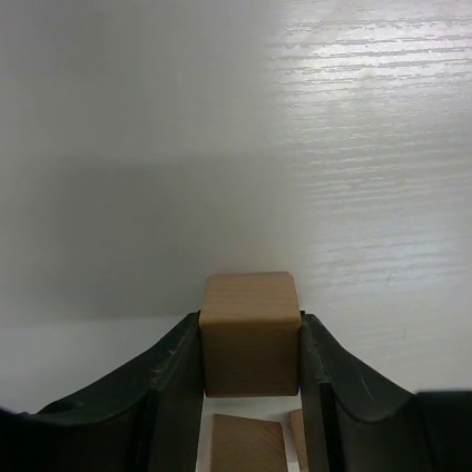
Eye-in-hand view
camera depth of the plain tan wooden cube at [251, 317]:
4.9 in
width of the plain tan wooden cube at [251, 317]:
1.1 in
